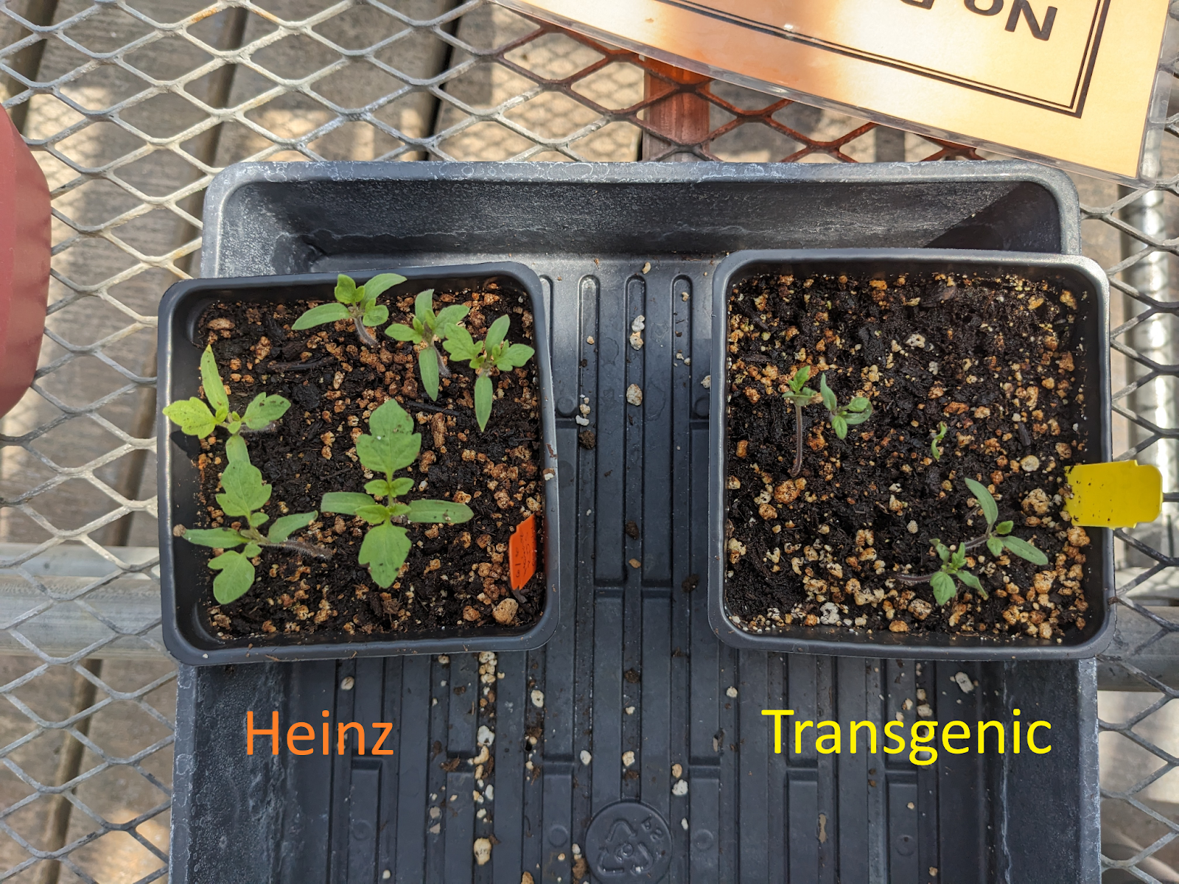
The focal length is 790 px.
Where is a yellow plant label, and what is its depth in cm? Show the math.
Location: (1114, 494)
Endpoints: (1070, 499), (1161, 493)
Size in pixels = sqrt((1161 - 1070)^2 + (499 - 493)^2) = 91 px
Actual size ≈ 2.7 cm
Depth = focal length * actual size / size in pixels = 790 * 2.7 / 91 = 23.4 cm
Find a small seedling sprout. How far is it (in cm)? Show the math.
Location: (390, 513)
Endpoints: (388, 586), (390, 400)
Size in pixels = sqrt((390 - 388)^2 + (586 - 400)^2) = 186 px
Actual size ≈ 5.3 cm
Depth = focal length * actual size / size in pixels = 790 * 5.3 / 186 = 22.5 cm
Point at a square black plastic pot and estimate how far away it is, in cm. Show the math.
Location: (1100, 451)
Endpoints: (917, 249), (923, 659)
Size in pixels = sqrt((923 - 917)^2 + (659 - 249)^2) = 410 px
Actual size ≈ 12.9 cm
Depth = focal length * actual size / size in pixels = 790 * 12.9 / 410 = 24.9 cm
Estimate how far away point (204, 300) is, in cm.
25.7
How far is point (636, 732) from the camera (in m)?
0.29
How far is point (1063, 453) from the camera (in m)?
0.26
